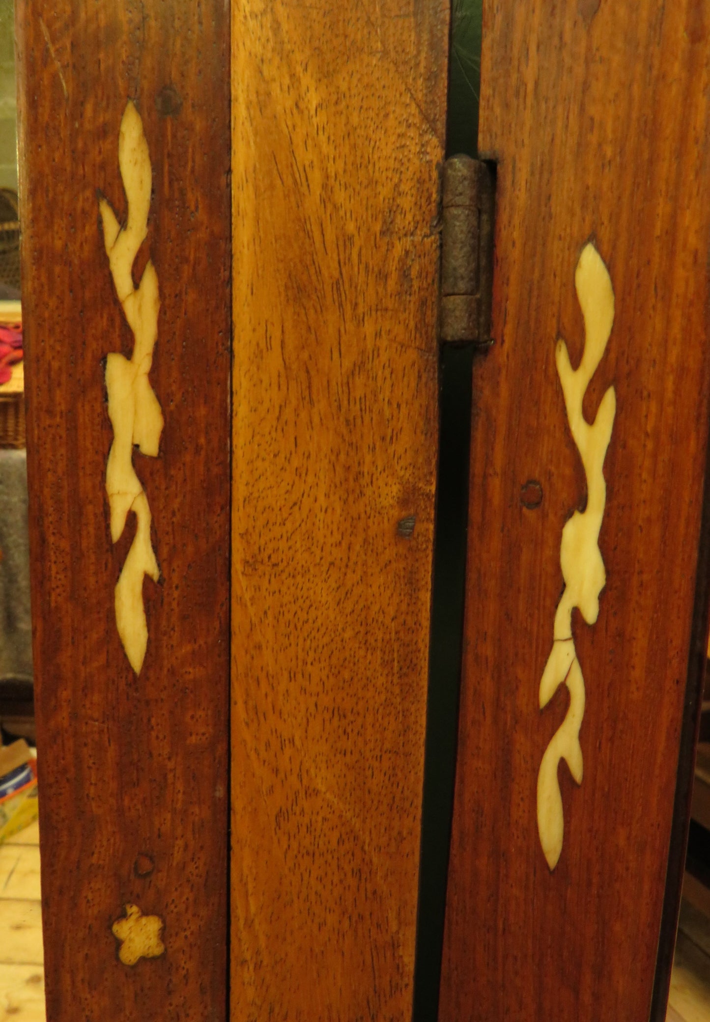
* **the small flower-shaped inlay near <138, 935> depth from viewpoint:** 329 millimetres
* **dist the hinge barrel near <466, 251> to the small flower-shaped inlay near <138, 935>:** 214 millimetres
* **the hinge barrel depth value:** 302 millimetres
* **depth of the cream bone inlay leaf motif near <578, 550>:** 310 millimetres
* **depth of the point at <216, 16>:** 299 millimetres
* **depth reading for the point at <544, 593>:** 313 millimetres
